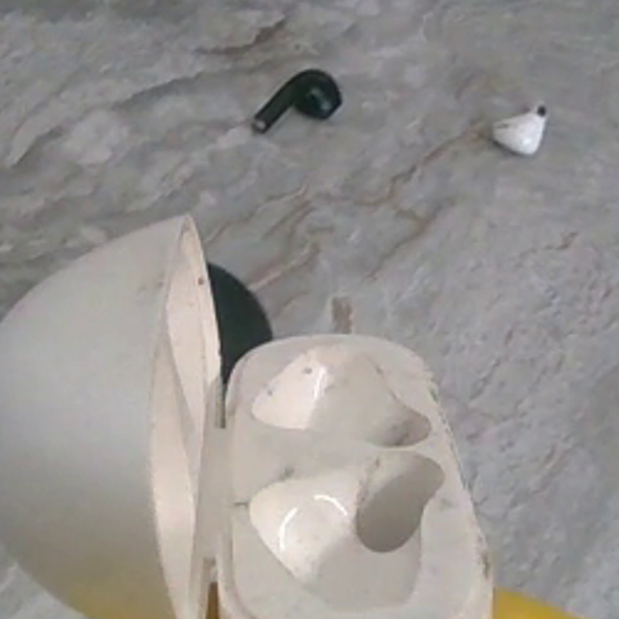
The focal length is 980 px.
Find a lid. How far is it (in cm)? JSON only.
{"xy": [95, 382], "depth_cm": 6.6}
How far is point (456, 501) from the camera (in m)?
0.077
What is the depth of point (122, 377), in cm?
6.6
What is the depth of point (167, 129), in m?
0.295
